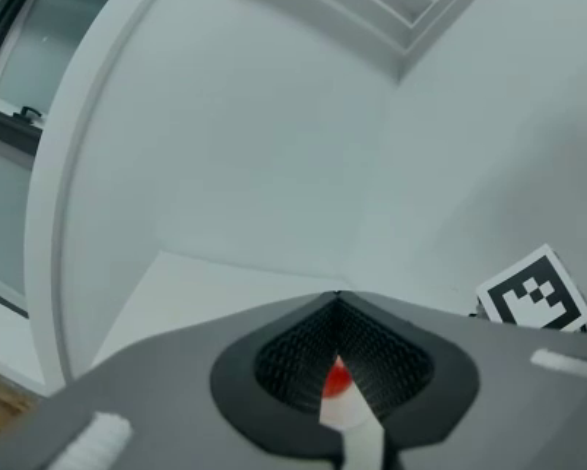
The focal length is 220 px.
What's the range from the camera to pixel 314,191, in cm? 69.3 cm.
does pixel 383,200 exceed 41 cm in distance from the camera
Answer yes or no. Yes.
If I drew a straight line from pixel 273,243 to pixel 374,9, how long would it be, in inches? 39.8 in.
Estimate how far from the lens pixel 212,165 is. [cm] 59.0 cm.
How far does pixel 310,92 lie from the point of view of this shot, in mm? 605 mm.
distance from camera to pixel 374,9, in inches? 22.2 in.
